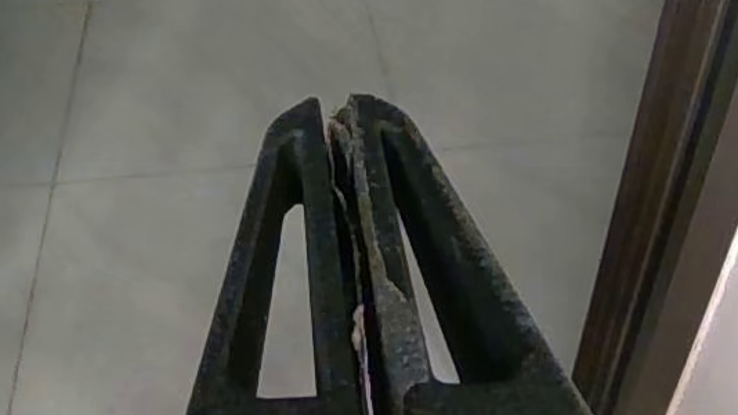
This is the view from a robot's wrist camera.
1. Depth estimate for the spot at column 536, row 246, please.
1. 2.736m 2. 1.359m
2
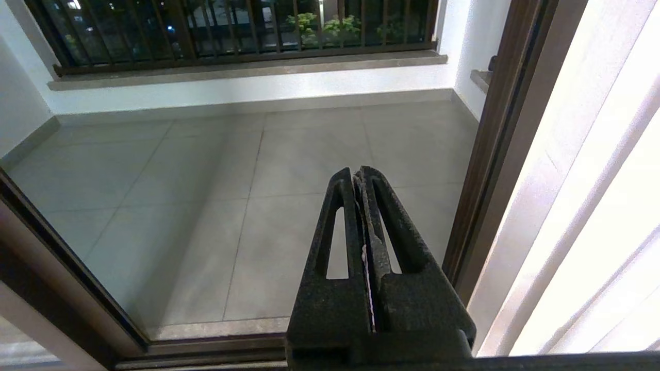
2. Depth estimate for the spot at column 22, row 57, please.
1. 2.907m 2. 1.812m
2
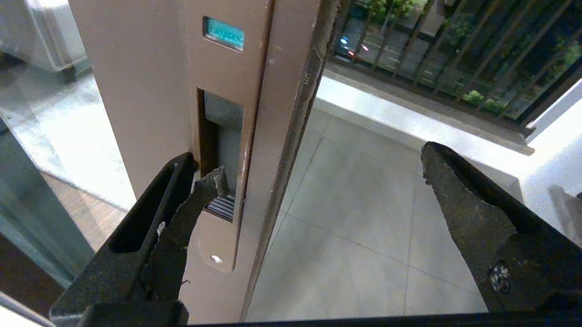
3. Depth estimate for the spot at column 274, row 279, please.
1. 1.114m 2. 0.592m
1
